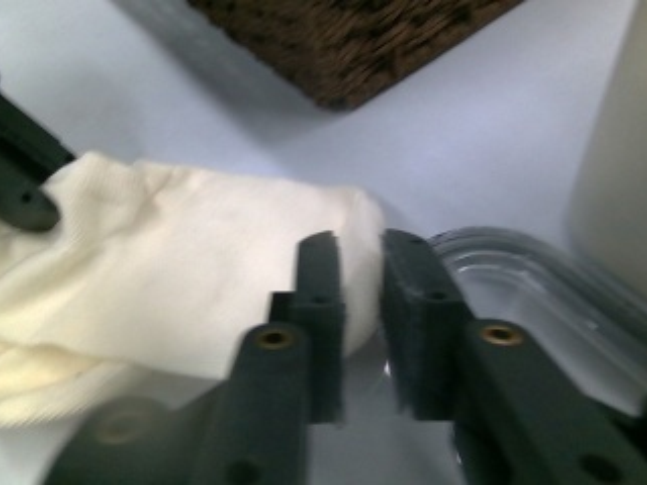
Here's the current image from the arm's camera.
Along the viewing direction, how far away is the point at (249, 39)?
The camera is 8 inches from the point at (249, 39).
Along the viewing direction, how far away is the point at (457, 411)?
The camera is 3 inches from the point at (457, 411).
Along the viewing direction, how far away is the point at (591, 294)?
The camera is 5 inches from the point at (591, 294).
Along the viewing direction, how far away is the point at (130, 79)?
The camera is 9 inches from the point at (130, 79).
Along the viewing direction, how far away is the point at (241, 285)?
The camera is 5 inches from the point at (241, 285).
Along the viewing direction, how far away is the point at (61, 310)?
The camera is 5 inches from the point at (61, 310).
